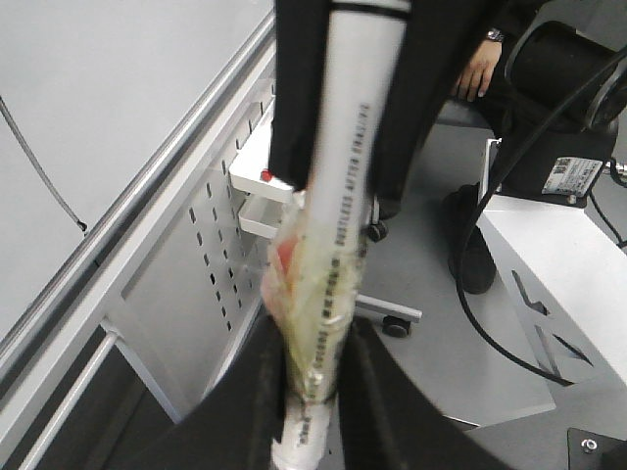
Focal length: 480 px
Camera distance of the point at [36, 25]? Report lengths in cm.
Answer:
~27.4 centimetres
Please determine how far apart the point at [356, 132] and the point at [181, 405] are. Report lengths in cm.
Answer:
~60.9 centimetres
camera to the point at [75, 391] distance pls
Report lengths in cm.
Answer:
~39.3 centimetres
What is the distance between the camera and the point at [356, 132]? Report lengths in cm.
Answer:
~8.8 centimetres
